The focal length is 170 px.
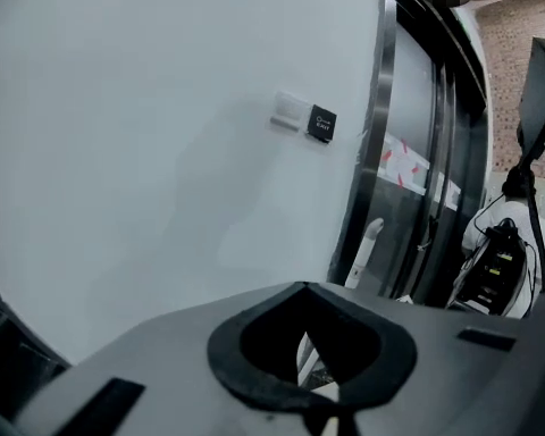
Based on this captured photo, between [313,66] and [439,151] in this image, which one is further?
[439,151]

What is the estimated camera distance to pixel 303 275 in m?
0.544

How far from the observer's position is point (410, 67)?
62.5cm

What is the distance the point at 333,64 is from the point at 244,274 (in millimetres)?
694

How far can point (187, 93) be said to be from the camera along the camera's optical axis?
334 mm

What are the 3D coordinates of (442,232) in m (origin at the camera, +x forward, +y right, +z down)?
(1.123, 1.556, 0.168)

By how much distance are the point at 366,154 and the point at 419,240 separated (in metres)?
0.899

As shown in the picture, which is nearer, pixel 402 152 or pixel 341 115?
pixel 341 115

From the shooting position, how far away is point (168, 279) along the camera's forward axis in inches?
16.76

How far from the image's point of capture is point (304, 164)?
17.99 inches

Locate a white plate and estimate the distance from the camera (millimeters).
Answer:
[292,110], 407 millimeters

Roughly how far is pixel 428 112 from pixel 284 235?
1.317 metres

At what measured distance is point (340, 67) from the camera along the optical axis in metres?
0.396

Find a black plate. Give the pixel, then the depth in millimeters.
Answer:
(321, 124), 430 millimeters

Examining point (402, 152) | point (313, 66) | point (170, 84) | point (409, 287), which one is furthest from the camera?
point (409, 287)

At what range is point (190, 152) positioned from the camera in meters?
0.374

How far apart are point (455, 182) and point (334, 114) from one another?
1.676 metres

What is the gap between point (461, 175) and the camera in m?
1.069

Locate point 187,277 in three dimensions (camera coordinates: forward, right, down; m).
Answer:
(0.440, -0.229, 0.160)
